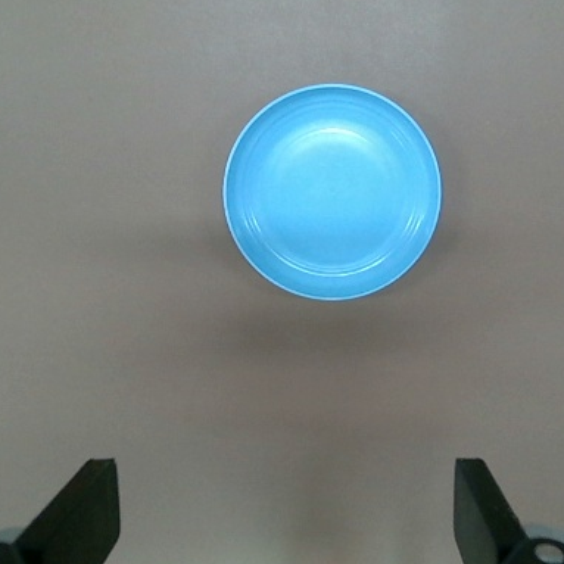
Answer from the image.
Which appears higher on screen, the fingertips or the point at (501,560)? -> the fingertips
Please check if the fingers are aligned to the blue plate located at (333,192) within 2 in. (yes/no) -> no
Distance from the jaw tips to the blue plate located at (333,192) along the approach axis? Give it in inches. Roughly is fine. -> 15 in
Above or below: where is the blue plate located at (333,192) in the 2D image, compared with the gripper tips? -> above
